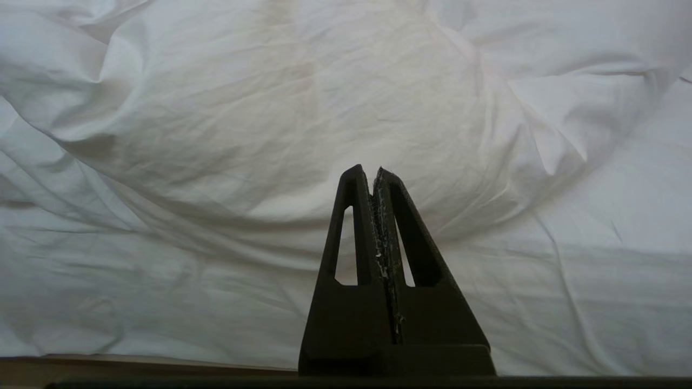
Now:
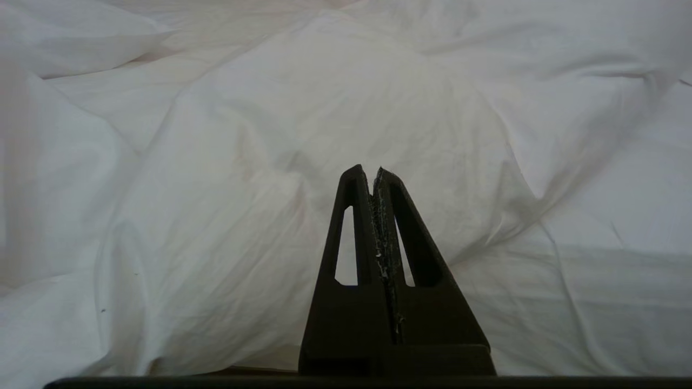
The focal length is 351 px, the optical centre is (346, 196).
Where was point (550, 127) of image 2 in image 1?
[550, 125]
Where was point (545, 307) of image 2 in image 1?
[545, 306]
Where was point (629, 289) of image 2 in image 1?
[629, 288]
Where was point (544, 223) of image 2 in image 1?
[544, 221]
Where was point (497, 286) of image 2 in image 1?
[497, 285]
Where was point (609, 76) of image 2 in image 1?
[610, 75]
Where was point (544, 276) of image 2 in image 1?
[544, 275]
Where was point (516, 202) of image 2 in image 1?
[516, 201]
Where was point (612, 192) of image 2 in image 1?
[612, 191]
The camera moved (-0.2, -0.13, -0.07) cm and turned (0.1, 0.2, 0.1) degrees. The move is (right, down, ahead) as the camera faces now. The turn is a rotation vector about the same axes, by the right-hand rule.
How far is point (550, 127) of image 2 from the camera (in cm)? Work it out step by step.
Same point in image 1: (550, 125)
Lens distortion: small
Corrected for the turn = (550, 125) rotated by (-0.1, -0.2, -0.1) degrees = (548, 125)
Shift in x = 548 - 550 = -2 px, too small to triangulate
Depth: about 31.3 cm
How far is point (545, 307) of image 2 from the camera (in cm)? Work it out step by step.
Same point in image 1: (545, 306)
Lens distortion: small
Corrected for the turn = (545, 306) rotated by (-0.1, -0.2, -0.1) degrees = (544, 306)
Shift in x = 544 - 545 = -1 px, too small to triangulate
Depth: about 35.0 cm
